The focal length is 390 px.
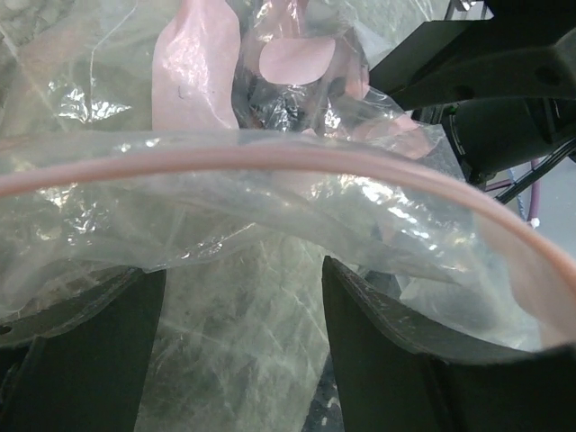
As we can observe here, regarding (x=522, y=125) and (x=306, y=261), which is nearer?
(x=306, y=261)

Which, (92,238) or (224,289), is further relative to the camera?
(224,289)

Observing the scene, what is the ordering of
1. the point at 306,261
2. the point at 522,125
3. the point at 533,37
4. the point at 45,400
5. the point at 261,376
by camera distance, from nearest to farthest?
the point at 45,400, the point at 533,37, the point at 261,376, the point at 306,261, the point at 522,125

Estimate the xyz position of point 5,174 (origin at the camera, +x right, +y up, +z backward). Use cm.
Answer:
(-9.6, 1.4, -12.4)

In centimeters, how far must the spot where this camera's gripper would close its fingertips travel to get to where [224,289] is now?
2.9

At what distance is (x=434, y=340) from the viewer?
2.88 inches

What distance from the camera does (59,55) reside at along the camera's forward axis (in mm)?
147

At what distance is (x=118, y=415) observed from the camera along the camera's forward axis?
3.84 inches

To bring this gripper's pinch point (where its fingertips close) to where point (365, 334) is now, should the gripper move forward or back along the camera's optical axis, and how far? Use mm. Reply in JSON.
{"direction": "back", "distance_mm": 60}

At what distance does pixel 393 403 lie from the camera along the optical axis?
7.1cm

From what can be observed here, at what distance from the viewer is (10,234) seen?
12.2cm

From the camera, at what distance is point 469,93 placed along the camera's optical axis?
0.479 ft

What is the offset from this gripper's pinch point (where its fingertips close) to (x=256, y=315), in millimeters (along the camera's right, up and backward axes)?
(2, -27, -29)

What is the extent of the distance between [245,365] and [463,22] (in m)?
0.164

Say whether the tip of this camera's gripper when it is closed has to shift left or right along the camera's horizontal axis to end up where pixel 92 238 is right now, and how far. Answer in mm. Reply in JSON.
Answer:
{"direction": "left", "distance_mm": 53}

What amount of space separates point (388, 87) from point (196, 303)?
0.121m

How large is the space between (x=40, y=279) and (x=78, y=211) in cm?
2.6

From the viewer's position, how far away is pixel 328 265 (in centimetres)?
13.6

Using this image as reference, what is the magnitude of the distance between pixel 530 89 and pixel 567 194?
43.1 centimetres

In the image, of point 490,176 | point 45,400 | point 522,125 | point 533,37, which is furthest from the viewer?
point 490,176

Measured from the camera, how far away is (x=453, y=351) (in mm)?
64

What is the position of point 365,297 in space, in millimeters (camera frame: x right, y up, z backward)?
(20, -21, -101)

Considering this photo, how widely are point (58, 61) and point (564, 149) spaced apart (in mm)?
294

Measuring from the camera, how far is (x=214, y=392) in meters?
0.155

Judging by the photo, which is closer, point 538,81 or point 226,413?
point 538,81

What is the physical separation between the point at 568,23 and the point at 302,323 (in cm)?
15.0

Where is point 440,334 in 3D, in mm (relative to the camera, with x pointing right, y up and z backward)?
(30, -24, -80)
